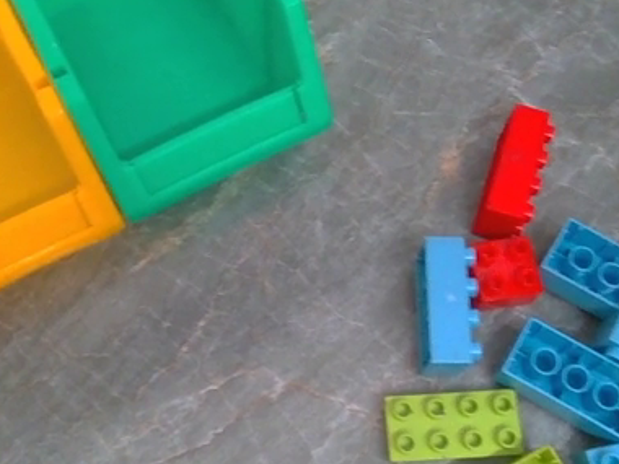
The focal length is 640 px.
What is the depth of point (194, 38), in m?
0.387
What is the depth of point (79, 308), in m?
0.345
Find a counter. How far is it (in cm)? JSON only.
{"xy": [191, 415], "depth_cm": 32.6}
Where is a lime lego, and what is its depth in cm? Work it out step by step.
Position in the image: (452, 424)
Edge pixels: (385, 429), (522, 422)
Span in the image = √((522 - 385)² + (429 - 422)²) = 137 px
Real span ≈ 6.6 cm
Distance from the camera = focal length · real span / span in the image = 640 · 6.6 / 137 = 30.8 cm
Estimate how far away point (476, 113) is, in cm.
36.8
